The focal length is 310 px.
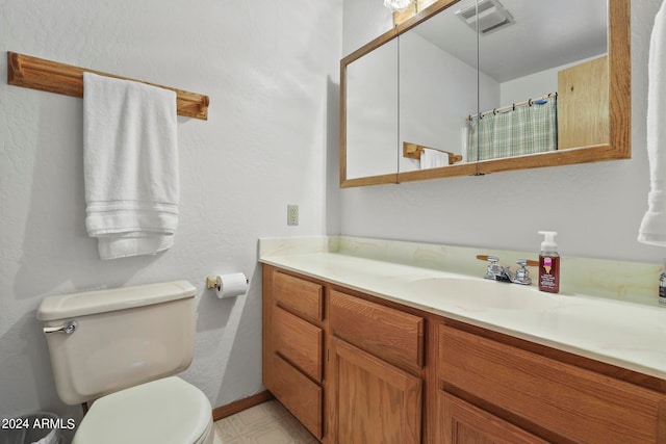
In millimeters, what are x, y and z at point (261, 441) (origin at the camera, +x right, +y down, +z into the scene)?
(-313, 965, 1361)

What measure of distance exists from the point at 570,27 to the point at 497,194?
1.84 feet

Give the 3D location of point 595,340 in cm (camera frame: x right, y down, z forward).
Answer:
(50, 22, 58)

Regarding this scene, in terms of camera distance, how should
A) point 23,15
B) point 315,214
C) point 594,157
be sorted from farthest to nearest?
point 315,214, point 23,15, point 594,157

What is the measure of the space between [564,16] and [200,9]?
146cm

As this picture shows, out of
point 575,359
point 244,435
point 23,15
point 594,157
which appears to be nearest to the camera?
point 575,359

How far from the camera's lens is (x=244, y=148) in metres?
1.55

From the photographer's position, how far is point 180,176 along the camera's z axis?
1.38m

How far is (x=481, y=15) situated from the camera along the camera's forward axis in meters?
1.18

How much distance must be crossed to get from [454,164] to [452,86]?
1.07 feet

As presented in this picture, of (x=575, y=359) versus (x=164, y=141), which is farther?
(x=164, y=141)

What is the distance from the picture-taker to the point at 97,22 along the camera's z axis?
3.93 ft

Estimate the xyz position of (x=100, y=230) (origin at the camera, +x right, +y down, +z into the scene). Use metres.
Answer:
(-0.84, 0.03, 1.12)

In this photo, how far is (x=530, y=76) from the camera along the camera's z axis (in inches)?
41.9

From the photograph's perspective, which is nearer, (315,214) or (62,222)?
(62,222)

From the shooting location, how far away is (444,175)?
1.29 metres

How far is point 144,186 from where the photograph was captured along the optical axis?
1.24 m

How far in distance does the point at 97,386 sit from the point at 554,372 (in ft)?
4.39

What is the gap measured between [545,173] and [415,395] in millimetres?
844

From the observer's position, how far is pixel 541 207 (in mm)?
1077

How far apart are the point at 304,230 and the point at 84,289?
1.00m

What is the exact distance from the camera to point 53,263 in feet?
3.71

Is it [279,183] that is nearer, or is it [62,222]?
[62,222]
